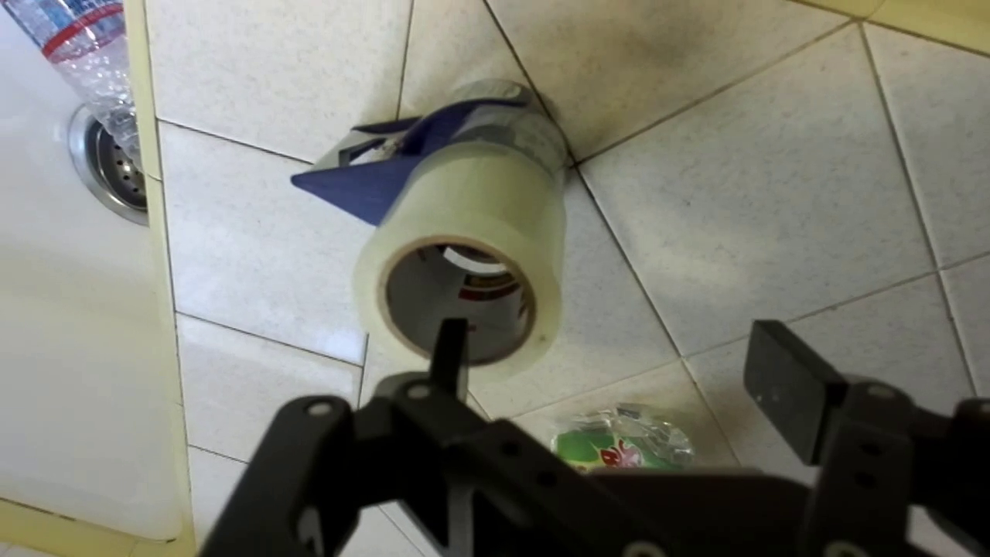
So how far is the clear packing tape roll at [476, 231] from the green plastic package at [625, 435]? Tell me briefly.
Roughly 0.174 m.
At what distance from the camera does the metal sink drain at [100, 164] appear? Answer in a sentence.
It's roughly 0.498 m from the lens.
